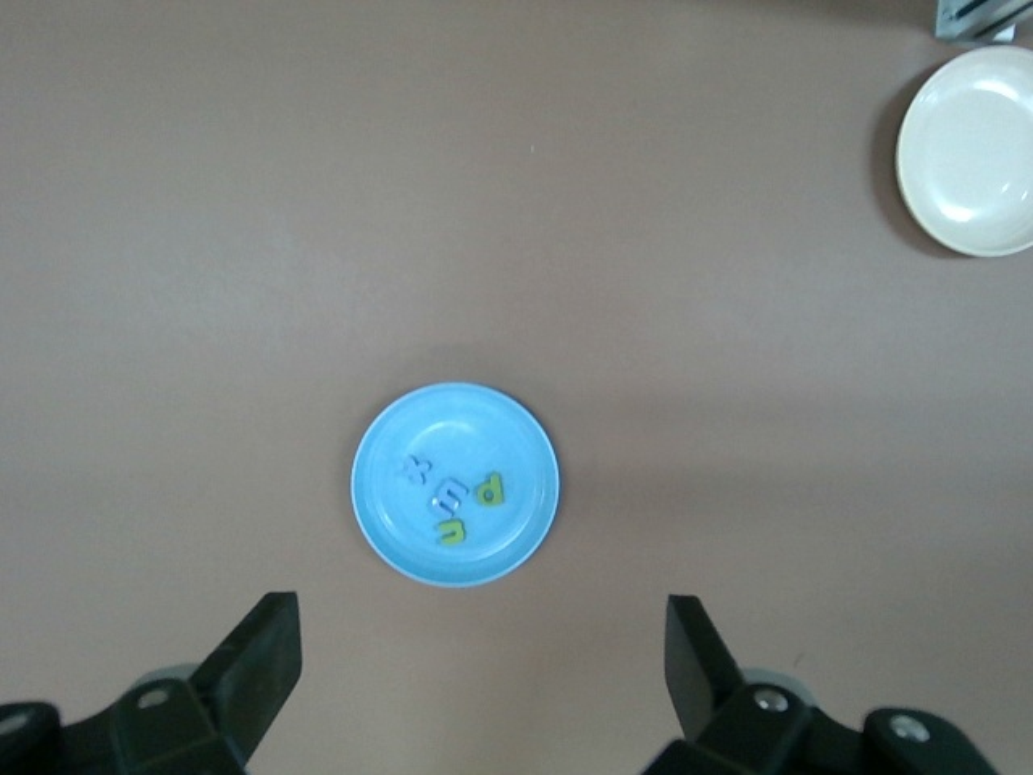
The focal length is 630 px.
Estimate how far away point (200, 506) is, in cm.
61.4
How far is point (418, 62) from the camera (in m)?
0.59
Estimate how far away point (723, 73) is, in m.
0.61
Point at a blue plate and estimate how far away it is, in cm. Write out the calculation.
Pixel: (457, 469)
Edge pixels: (352, 484), (559, 484)
Apparent span = 559 - 352 = 207 px
Physical span ≈ 19.9 cm
Depth = focal length × physical span / apparent span = 630 × 19.9 / 207 = 60.6 cm
